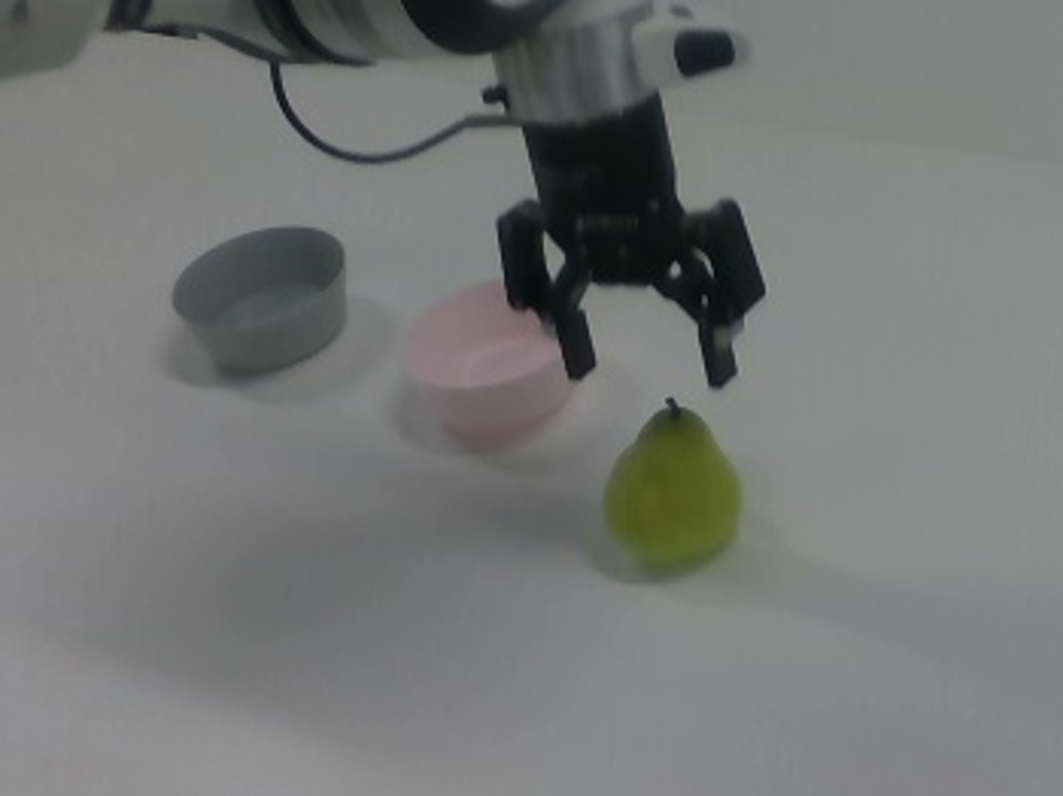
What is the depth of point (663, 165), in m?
0.96
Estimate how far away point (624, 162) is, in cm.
94.1
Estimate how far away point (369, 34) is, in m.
0.84
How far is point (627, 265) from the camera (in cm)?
97.2
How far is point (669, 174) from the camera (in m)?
0.97
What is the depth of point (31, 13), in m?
0.65
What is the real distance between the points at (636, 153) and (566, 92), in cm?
5.2
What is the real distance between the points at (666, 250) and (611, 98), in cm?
9.3
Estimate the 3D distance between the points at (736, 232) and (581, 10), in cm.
14.4
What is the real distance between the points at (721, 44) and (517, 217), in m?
0.16
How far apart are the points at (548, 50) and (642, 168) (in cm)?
8.2
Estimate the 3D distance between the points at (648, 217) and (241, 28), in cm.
22.5
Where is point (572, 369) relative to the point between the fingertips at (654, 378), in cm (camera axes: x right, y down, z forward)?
-4.6, -0.4, 0.9
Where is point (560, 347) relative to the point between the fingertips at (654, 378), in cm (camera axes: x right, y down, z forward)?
-5.3, -1.6, 0.7
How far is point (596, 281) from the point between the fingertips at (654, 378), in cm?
6.7
